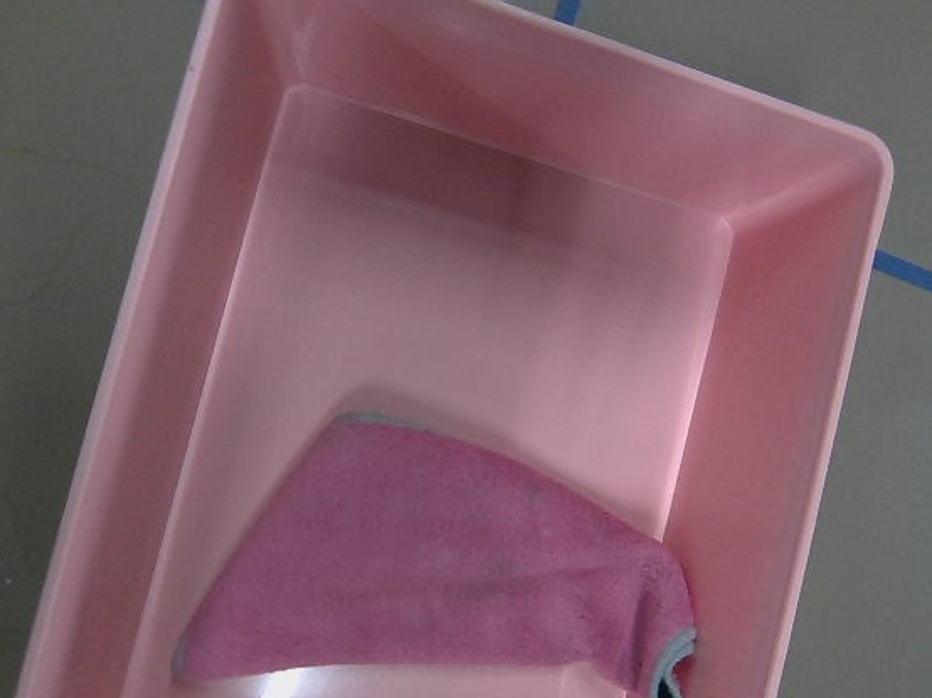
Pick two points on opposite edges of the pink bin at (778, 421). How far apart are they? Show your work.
Actual size ≈ 24.5 cm
Edge pixels: (105, 373), (812, 534)
Size in the image = √((812 − 105)² + (534 − 373)²) = 725 px
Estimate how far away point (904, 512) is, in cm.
40.5
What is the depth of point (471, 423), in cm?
36.0
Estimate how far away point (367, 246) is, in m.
0.351
